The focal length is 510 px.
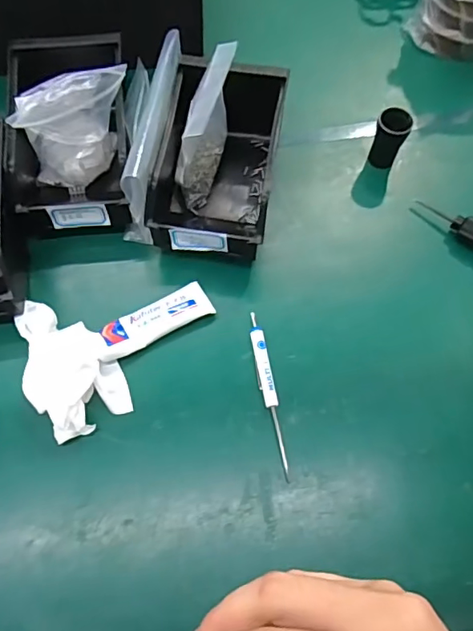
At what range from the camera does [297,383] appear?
1.438ft

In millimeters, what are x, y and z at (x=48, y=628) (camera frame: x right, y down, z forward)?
(-138, 229, 353)

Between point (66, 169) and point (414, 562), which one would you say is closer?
point (414, 562)

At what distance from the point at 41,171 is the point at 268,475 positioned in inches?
14.30

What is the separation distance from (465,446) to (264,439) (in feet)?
0.555

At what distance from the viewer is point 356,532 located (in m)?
0.391

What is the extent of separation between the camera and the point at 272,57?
2.060ft

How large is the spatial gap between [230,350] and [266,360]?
0.034 metres

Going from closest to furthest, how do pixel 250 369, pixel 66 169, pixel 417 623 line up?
1. pixel 417 623
2. pixel 250 369
3. pixel 66 169

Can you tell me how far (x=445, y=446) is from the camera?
0.424m

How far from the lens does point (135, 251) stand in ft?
1.644

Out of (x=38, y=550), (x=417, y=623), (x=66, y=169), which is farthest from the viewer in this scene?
(x=66, y=169)

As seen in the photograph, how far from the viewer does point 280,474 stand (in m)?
0.406

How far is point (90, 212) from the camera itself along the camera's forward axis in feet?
1.549

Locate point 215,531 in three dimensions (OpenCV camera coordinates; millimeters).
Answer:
(-17, 169, 384)

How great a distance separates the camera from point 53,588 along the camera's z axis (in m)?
0.365

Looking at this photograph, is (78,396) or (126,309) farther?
(126,309)

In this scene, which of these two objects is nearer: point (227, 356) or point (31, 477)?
point (31, 477)

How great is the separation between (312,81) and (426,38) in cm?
13.6

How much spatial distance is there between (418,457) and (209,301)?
224mm

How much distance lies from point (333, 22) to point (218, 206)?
0.304 meters

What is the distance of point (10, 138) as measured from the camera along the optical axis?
0.451 m

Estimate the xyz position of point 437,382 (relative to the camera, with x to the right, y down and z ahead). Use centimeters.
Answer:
(17.8, 6.0, 45.1)
